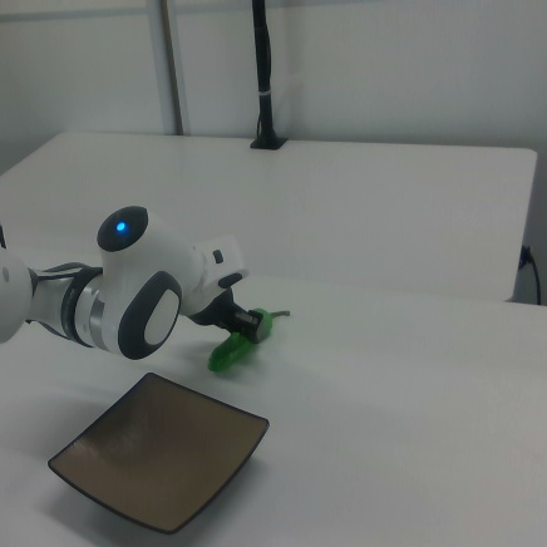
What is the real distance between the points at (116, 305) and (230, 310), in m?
0.222
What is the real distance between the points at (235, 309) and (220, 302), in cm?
4.0
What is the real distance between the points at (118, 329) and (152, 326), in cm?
4.1
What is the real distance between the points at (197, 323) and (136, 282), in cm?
19.3
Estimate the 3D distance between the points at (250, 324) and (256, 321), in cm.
0.9
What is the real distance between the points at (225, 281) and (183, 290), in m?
0.060
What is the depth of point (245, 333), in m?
1.122
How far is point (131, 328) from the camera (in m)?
0.890
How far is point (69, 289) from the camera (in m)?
0.944
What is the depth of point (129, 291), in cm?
89.3
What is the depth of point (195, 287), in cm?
97.5
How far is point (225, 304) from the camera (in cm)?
104.6
